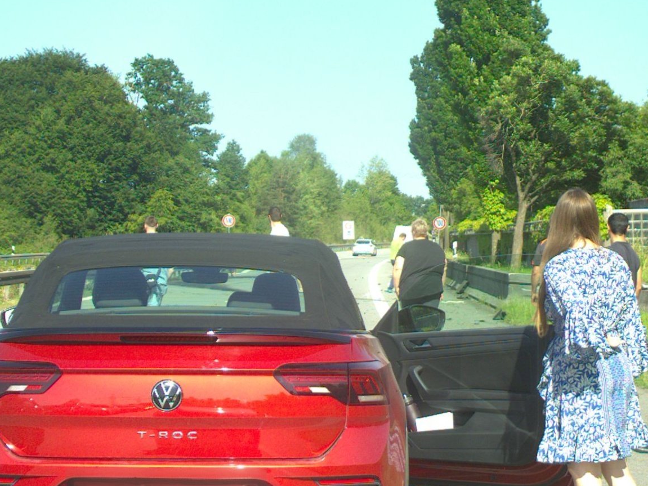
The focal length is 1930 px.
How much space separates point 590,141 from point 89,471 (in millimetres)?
48166

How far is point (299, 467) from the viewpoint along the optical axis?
6.85m

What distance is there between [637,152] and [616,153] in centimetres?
222

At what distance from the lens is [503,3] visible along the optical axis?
6369cm

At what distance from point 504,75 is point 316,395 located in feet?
188

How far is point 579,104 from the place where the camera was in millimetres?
52843

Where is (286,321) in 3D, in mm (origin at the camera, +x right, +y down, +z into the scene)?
(-139, 289, 7188)

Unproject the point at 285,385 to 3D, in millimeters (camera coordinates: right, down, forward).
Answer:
(-138, 501, 6831)

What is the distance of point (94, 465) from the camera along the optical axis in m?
6.81

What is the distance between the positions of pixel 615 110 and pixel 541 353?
1819 inches

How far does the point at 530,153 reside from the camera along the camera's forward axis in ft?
179

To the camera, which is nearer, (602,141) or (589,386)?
(589,386)

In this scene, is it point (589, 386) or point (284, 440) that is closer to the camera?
point (284, 440)

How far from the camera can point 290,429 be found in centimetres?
681

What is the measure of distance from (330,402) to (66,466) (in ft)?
3.16

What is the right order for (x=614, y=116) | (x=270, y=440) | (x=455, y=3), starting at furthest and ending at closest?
(x=455, y=3) > (x=614, y=116) > (x=270, y=440)

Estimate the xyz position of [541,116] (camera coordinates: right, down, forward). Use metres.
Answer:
(6.08, -3.51, 53.98)

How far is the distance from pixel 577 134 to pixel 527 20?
456 inches

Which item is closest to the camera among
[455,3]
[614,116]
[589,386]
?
[589,386]

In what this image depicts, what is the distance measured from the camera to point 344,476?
6.79 metres

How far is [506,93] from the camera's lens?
63568mm

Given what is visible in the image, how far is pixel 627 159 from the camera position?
173 feet
